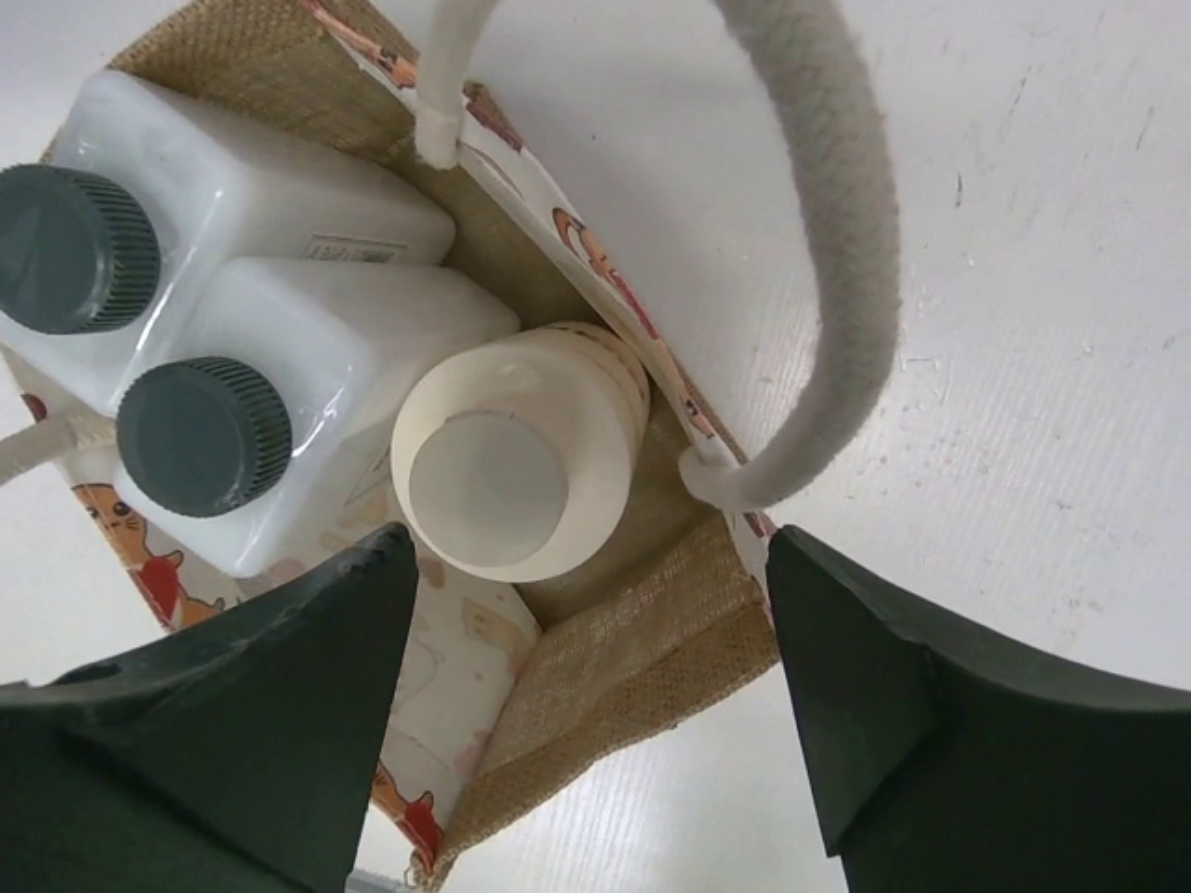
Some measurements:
Please compute the straight-line distance between the white bottles located at [281, 343] and the cream bottle located at [505, 475]. Answer in cm.
Answer: 6.1
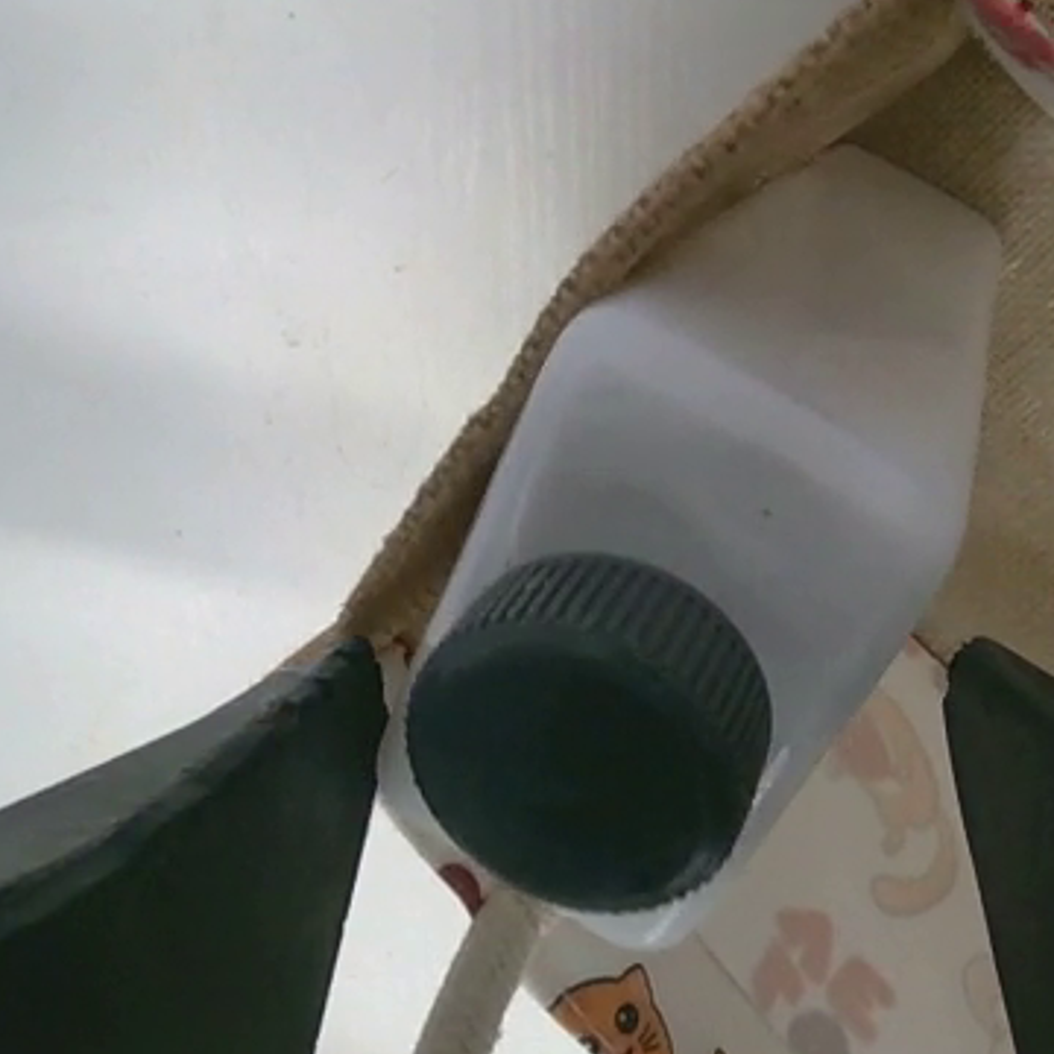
Please compute the straight-line distance between the white bottle located at [748, 443] and the dark cap located at [589, 733]. Answer in cm.
Answer: 3.2
